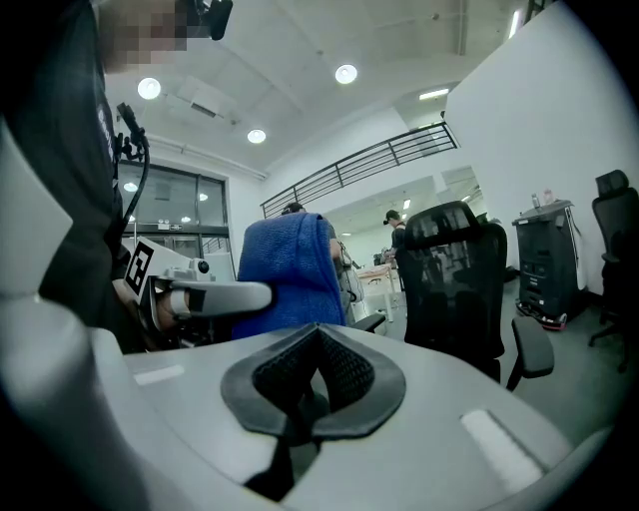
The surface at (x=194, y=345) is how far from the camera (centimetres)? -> 11.0
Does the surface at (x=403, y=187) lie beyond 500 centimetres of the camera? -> nope
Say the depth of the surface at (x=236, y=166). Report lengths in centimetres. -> 420.2
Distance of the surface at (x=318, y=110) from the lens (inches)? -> 136.8
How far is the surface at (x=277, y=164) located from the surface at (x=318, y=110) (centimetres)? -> 226.6
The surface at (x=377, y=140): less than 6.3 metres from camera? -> yep
